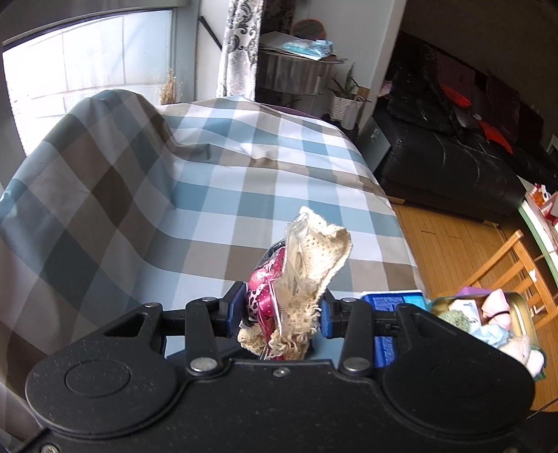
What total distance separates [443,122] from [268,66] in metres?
0.926

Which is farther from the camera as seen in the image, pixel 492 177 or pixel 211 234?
pixel 492 177

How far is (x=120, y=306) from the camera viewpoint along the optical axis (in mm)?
258

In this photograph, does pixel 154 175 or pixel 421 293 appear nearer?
pixel 421 293

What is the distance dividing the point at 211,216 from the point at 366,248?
263 mm

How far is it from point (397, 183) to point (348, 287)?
855 millimetres

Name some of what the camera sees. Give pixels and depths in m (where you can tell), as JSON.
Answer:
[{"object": "checked bedspread", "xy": [195, 181], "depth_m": 0.461}, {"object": "metal tin", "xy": [523, 315]}, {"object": "blue box", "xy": [391, 303]}, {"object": "pink ribbon", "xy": [262, 294], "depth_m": 0.125}]

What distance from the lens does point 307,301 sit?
0.117 meters

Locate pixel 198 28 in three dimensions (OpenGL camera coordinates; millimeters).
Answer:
(-393, 941, -917)

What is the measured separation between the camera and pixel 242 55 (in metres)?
0.757

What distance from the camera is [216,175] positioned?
476 millimetres

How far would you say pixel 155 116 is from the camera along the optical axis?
1.434ft

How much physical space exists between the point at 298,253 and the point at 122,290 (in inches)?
10.26

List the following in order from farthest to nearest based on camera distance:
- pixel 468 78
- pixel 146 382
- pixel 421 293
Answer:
1. pixel 468 78
2. pixel 421 293
3. pixel 146 382

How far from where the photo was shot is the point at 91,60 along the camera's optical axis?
2.943ft

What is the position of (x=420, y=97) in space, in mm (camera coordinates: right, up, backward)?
(677, 638, -1034)

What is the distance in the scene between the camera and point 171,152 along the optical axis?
18.56 inches

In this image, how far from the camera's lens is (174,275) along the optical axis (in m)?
0.337
